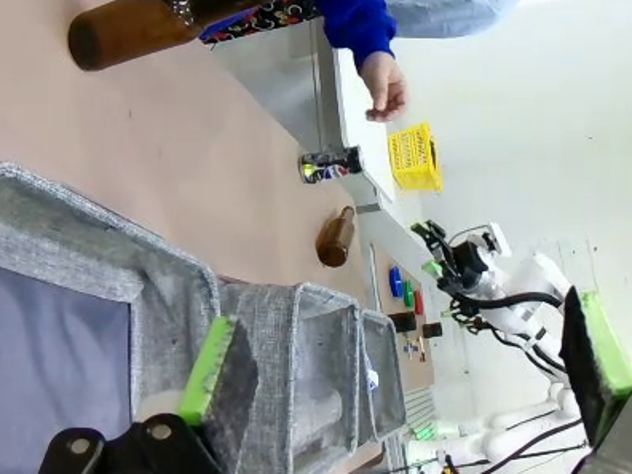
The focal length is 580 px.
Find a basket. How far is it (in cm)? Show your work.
Pixel: (414, 147)
Endpoints: (408, 129), (420, 190)
Size in pixels = √((420 − 408)² + (190 − 129)²) = 62 px
True size ≈ 27.7 cm
Depth = focal length × true size / size in pixels = 580 × 27.7 / 62 = 259.1 cm
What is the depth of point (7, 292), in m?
0.322
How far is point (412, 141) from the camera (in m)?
2.470
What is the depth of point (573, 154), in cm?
385.3
